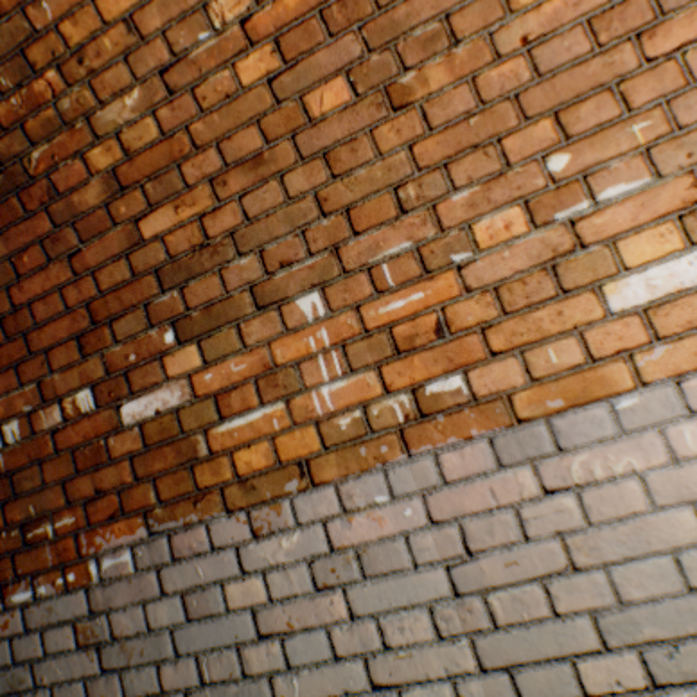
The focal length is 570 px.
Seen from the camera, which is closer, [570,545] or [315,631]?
[570,545]

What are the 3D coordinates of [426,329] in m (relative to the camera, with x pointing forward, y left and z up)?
(1.62, -0.22, 0.06)

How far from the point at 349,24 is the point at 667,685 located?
1.86 m

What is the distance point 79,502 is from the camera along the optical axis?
207 cm

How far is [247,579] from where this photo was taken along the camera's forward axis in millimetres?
1829

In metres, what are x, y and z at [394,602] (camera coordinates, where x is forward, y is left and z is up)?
(1.66, -0.12, -0.68)

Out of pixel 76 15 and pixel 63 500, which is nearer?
pixel 76 15

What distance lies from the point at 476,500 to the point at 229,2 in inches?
62.5

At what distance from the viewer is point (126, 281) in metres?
1.95

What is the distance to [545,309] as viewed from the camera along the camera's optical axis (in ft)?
4.96

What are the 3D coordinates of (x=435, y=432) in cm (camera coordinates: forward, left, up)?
(162, -24, -22)

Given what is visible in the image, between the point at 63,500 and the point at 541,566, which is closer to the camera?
the point at 541,566

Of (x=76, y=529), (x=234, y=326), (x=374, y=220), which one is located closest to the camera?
(x=374, y=220)

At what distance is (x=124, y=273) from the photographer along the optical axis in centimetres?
195

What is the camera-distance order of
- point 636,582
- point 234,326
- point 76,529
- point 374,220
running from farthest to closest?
point 76,529
point 234,326
point 374,220
point 636,582

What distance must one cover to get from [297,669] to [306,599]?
197 mm

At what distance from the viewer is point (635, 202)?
1.43 m

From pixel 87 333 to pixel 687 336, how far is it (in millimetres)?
1853

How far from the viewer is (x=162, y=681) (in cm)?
193

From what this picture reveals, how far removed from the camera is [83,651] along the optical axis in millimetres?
2051

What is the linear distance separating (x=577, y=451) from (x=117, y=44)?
5.91 feet

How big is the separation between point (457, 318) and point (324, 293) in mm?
404

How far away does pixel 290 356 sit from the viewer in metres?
1.77
